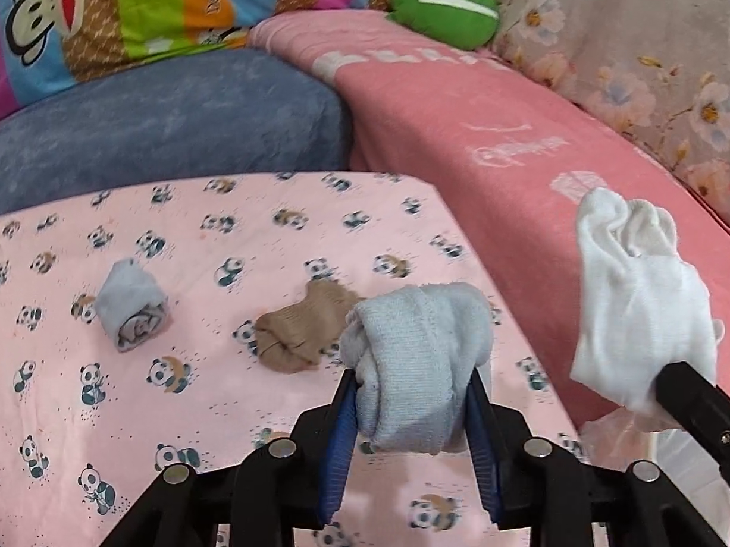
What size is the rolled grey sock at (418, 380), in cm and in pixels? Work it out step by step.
Physical span ~ 5.3 cm
Opposite edges: (412, 286), (424, 452)
Span in pixels = sqrt((424 - 412)**2 + (452 - 286)**2) = 166 px
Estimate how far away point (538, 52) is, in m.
0.902
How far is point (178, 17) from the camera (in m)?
0.501
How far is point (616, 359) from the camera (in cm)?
11.4
